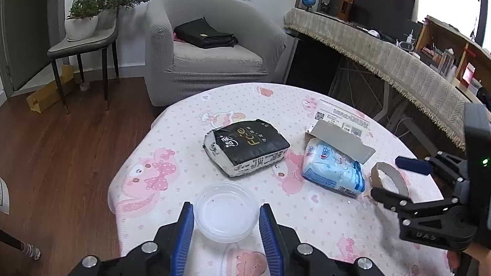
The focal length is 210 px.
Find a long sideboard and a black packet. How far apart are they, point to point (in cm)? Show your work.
Long sideboard: pixel (381, 56), depth ≈ 70.2 cm
Black packet: pixel (248, 146), depth ≈ 18.7 cm
Difference across the image ≈ 84.9 cm
Depth difference = 70.2 - 18.7 = 51.5 cm
Total distance = √(difference across the image² + depth difference²) = √(84.9² + 51.5²) = 99.3 cm
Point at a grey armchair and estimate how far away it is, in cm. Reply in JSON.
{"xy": [207, 49], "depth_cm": 98.7}
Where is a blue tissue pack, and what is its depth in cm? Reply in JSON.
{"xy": [331, 168], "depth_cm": 19.0}
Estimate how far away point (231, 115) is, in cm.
26.5
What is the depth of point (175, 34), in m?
1.10
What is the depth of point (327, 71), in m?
1.45
